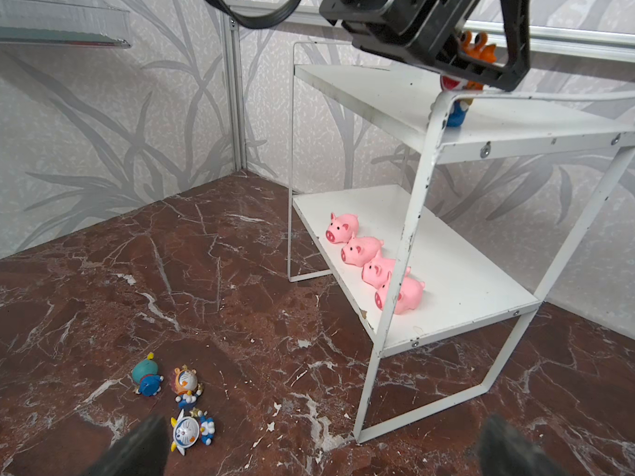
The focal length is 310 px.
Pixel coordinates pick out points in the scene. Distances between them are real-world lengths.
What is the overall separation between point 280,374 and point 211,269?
0.256 metres

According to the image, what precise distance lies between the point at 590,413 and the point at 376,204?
39.5 cm

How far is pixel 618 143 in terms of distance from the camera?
0.239 m

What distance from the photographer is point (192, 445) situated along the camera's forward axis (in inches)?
13.99

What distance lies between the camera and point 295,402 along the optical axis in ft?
1.323

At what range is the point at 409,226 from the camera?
213 mm

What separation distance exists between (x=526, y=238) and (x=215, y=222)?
0.660 meters

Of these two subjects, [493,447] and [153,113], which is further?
[153,113]

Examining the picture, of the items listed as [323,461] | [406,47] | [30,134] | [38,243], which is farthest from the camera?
[38,243]

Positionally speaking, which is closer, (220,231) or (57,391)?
(57,391)

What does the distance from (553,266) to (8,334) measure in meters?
0.719

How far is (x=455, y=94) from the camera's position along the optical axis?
17.1 centimetres

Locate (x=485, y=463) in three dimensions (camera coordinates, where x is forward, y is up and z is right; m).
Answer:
(0.088, -0.060, 0.048)

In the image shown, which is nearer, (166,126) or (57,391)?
(57,391)

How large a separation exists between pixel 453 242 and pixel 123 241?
631mm

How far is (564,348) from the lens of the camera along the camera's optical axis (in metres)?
0.502

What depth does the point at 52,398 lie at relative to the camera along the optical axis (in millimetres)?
388

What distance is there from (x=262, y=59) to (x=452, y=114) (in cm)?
76.6

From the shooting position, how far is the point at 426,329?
0.297 meters

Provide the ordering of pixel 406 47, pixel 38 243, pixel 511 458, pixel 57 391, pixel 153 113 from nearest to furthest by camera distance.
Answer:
pixel 511 458, pixel 406 47, pixel 57 391, pixel 38 243, pixel 153 113

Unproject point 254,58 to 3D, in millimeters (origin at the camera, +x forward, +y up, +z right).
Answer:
(858, 446, -169)

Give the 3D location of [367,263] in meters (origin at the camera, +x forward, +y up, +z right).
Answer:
(0.340, -0.027, 0.053)

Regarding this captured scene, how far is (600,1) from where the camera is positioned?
1.474 feet
